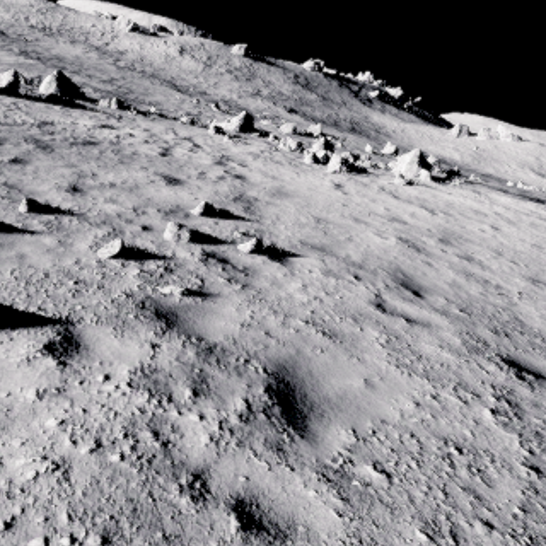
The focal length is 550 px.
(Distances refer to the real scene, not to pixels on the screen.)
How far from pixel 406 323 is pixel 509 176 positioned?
70.3 m

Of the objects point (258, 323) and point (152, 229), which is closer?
point (258, 323)

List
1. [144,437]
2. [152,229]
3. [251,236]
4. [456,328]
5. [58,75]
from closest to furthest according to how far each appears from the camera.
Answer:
1. [144,437]
2. [456,328]
3. [152,229]
4. [251,236]
5. [58,75]

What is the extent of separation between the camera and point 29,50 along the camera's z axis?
55336 mm

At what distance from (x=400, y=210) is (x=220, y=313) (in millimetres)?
8946

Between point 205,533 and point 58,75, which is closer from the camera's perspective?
point 205,533

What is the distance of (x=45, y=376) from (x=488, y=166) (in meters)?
78.9

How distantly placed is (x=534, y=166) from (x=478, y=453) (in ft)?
274

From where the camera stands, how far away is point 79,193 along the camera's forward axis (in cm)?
960

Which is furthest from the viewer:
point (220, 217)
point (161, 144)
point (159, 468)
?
point (161, 144)

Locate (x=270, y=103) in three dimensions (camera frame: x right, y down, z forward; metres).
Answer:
(-0.38, -23.23, 74.69)

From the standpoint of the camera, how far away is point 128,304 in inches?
221

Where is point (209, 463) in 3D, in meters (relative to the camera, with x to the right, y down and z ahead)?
(-0.42, 1.25, 3.58)

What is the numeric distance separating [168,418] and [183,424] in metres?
0.12

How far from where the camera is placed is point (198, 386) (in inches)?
174

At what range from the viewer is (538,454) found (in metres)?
4.54

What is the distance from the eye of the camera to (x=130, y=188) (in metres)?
10.8

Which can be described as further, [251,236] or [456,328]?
[251,236]

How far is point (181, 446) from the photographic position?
12.1 feet

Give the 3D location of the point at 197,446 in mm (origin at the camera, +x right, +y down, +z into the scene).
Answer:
(-520, 1181, 3718)

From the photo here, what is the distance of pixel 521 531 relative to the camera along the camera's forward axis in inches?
143

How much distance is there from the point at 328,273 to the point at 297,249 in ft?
3.49

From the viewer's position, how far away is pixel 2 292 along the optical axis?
5.31 meters
